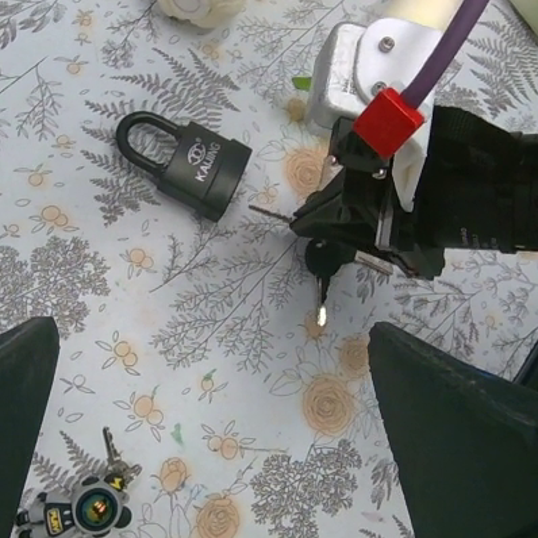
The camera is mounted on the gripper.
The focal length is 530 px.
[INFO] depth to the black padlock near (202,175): 0.35 m
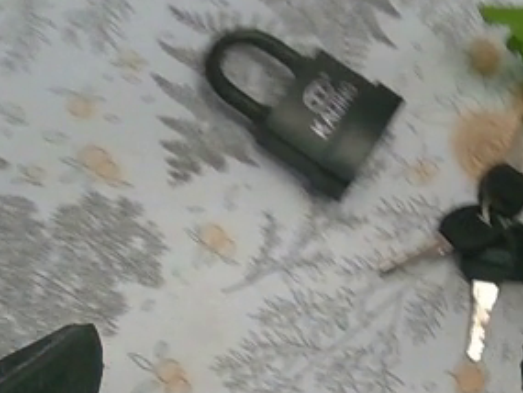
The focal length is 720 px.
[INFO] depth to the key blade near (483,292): 0.35 m
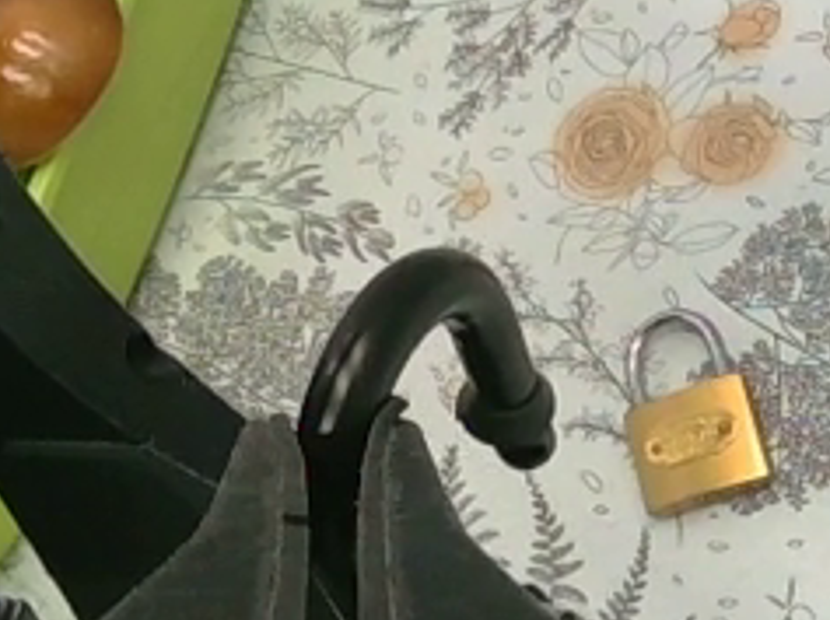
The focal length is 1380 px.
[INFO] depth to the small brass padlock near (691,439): 0.38 m
